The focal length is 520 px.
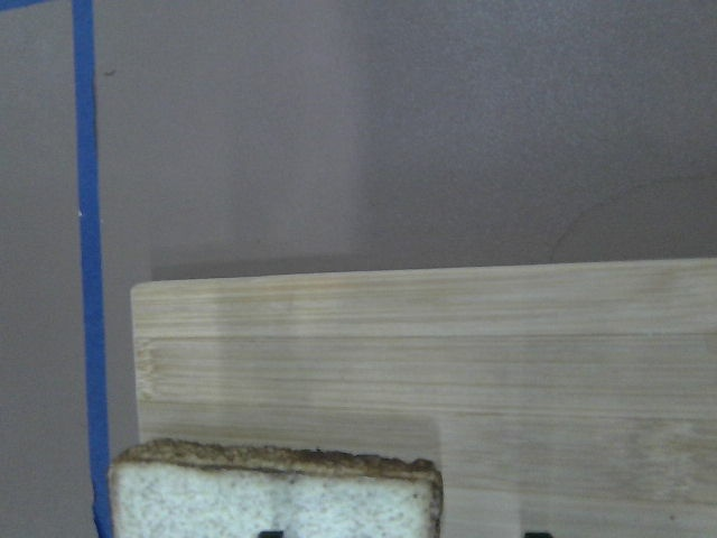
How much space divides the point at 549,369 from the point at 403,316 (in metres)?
0.044

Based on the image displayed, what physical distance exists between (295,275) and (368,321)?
0.101 feet

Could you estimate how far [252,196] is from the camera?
190 millimetres

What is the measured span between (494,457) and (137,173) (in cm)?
16.5

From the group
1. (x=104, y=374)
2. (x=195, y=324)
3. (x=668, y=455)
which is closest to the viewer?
(x=668, y=455)

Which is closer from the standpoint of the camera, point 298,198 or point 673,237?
point 673,237

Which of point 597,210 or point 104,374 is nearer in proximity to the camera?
point 597,210

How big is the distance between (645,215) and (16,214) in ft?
0.794

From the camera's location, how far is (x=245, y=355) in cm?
17.3

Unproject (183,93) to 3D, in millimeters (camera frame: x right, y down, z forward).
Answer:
(-67, -66, 197)

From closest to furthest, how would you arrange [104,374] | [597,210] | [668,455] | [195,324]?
[668,455], [597,210], [195,324], [104,374]

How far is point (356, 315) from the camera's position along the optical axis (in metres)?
0.162

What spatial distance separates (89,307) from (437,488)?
0.507ft

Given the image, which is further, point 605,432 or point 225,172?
point 225,172

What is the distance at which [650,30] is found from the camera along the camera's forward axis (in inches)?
6.00

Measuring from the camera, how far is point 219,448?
0.172 metres

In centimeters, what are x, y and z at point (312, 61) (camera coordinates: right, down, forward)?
(-1.7, -7.3, 18.2)

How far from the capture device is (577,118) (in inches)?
6.26

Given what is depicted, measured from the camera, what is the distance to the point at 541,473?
5.78 inches

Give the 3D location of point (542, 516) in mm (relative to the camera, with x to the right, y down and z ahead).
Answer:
(52, 71, 147)

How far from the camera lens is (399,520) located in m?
0.150

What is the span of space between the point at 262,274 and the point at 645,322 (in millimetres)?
124

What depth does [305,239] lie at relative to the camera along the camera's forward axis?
18.5 cm
